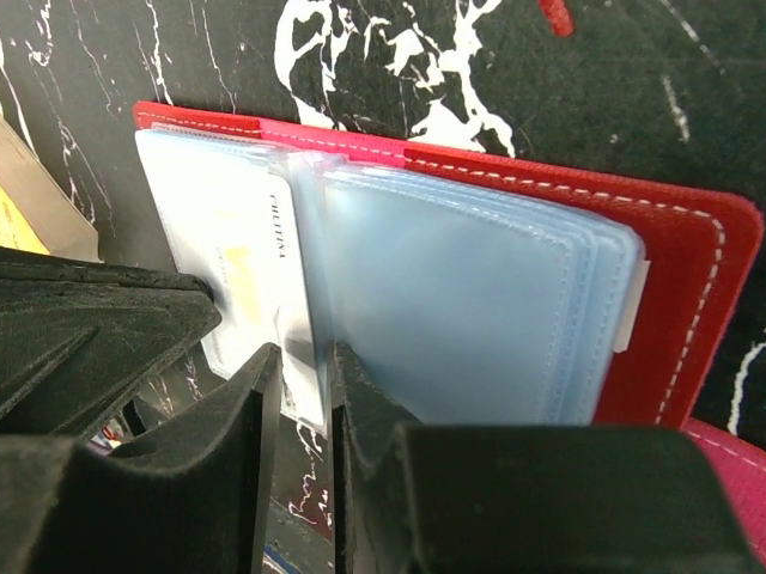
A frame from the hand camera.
**What about the red cover at <699, 226>, within 20 cm of the jaw tips?**
yes

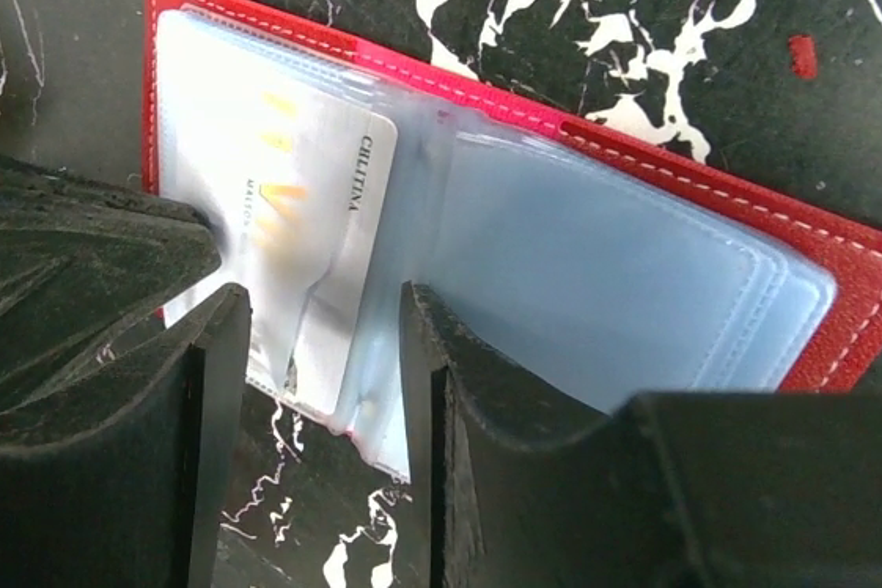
**What about the red cover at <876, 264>, within 20 cm of the jaw tips?**
yes

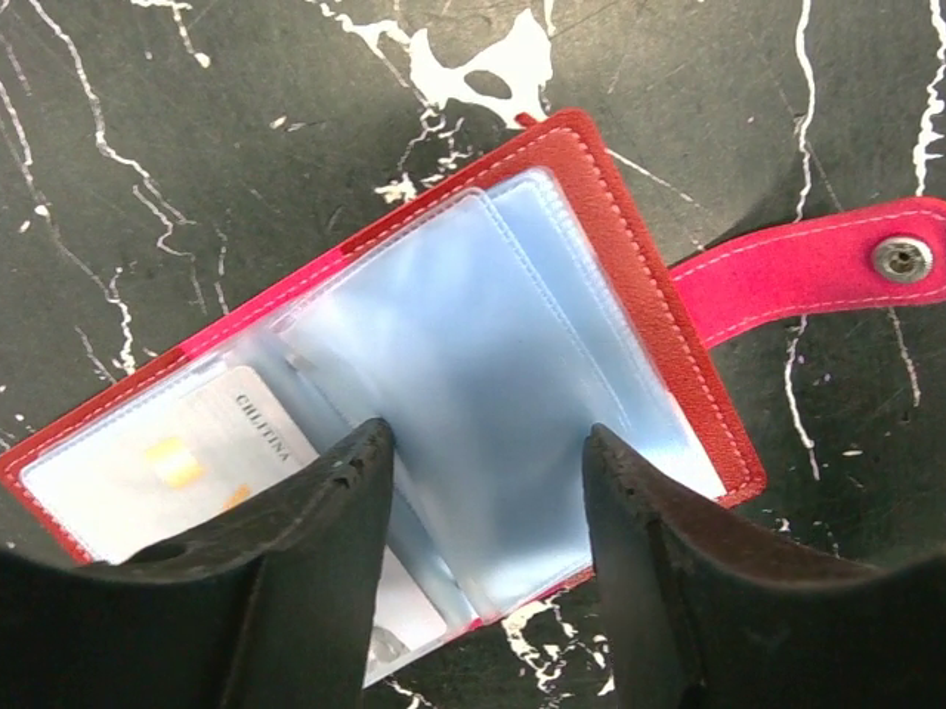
**What about the pale credit card at <204, 446>, within 12 cm of the jaw tips?**
yes

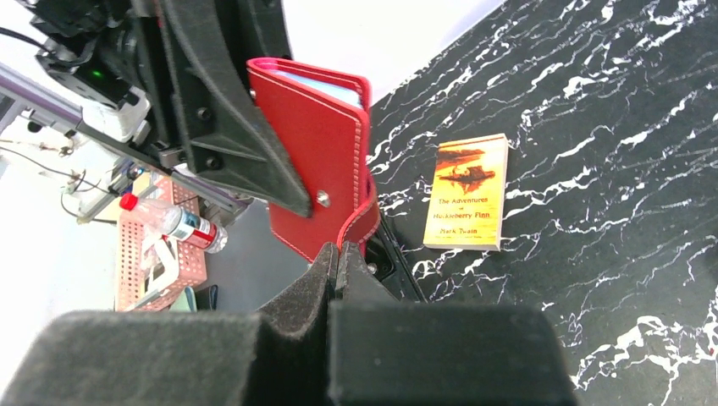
**What about the orange booklet, within 29 cm of the jaw tips?**
no

